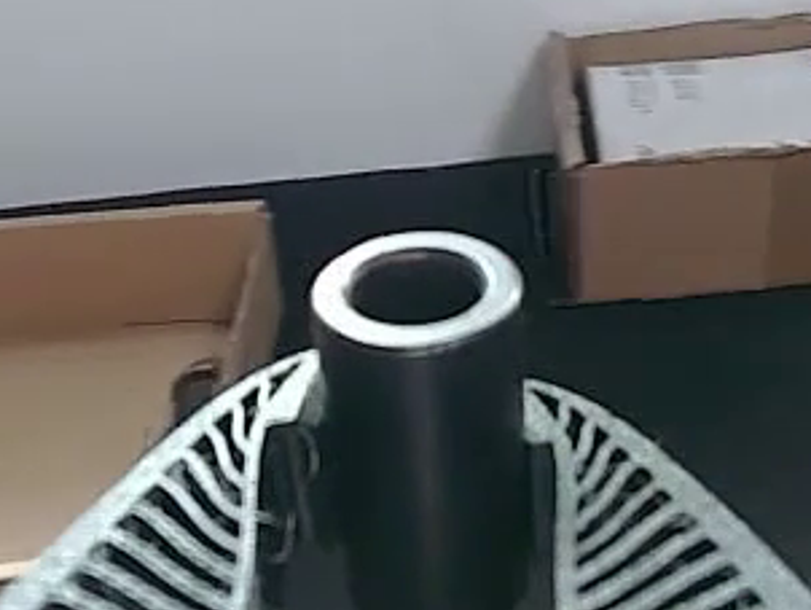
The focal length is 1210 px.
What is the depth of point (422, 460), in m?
0.115
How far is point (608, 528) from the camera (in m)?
0.105
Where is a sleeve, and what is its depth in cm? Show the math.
Location: (414, 468)
Opposite edges: (304, 440), (521, 434)
Apparent span = sqrt((521 - 304)^2 + (440 - 434)^2) = 217 px
Physical span: about 2.2 cm
Depth = focal length * physical span / apparent span = 1210 * 2.2 / 217 = 12.3 cm
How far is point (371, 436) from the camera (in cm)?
11.4
